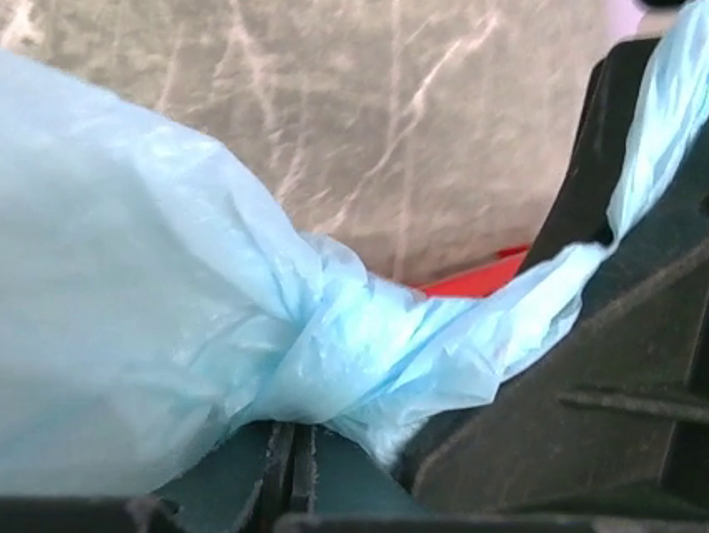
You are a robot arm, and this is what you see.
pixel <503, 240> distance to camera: 21.0 in
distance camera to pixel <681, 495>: 5.3 in
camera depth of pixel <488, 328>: 4.5 in
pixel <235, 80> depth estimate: 13.3 in
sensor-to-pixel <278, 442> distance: 3.9 in
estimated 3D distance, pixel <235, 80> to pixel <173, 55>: 1.4 in
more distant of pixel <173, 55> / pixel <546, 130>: pixel <546, 130>
